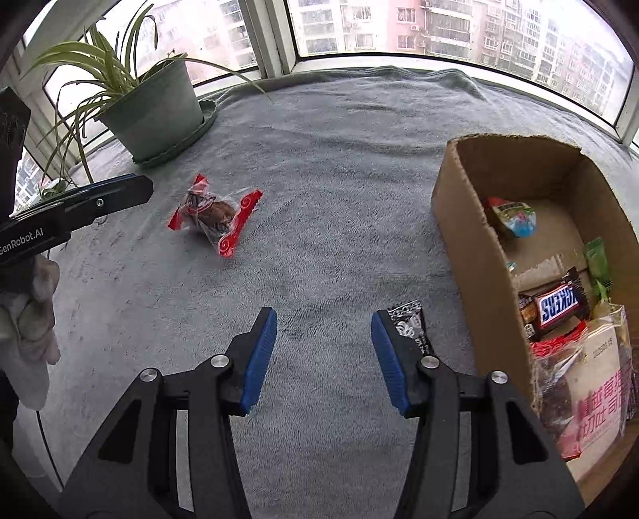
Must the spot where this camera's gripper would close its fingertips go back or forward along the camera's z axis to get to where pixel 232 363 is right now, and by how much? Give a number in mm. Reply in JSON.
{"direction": "back", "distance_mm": 56}

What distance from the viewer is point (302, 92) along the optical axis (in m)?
0.29

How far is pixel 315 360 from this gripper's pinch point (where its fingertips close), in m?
0.03

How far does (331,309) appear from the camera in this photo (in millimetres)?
147

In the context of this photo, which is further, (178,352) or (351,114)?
(351,114)

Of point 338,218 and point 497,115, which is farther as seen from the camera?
point 497,115

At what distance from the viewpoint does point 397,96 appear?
0.26 meters

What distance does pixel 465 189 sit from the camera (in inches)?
4.04

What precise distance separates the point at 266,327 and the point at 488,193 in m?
0.18

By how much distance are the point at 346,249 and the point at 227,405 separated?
0.12 m

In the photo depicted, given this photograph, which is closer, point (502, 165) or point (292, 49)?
point (502, 165)

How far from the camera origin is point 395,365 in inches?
3.11

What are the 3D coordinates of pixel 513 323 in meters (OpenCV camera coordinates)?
(0.077, 0.029, 0.073)

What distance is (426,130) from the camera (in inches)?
8.63

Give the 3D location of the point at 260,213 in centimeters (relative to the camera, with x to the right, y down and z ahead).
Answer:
(-4.9, -3.1, 19.2)

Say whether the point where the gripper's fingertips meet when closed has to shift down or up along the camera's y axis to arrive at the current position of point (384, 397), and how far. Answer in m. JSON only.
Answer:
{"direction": "down", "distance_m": 0.044}

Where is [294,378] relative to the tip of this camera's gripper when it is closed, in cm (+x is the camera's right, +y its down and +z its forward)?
(-1.6, 3.7, 0.0)

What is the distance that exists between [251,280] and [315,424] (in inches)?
4.05

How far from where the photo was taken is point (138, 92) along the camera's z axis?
0.17m

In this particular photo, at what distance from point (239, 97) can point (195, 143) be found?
11.9 cm

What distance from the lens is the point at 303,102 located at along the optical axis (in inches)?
10.88

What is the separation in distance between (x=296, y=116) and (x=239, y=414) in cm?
28.9

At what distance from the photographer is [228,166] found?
0.23 m

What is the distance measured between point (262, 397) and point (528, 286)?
0.19 meters

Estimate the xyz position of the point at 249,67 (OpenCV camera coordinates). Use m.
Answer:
(-0.126, -0.327, 0.332)

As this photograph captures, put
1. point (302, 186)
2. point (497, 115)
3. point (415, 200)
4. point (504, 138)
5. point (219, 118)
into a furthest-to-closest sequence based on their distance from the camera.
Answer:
point (219, 118) → point (497, 115) → point (302, 186) → point (415, 200) → point (504, 138)

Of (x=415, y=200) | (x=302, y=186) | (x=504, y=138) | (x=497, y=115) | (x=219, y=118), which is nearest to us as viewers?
(x=504, y=138)
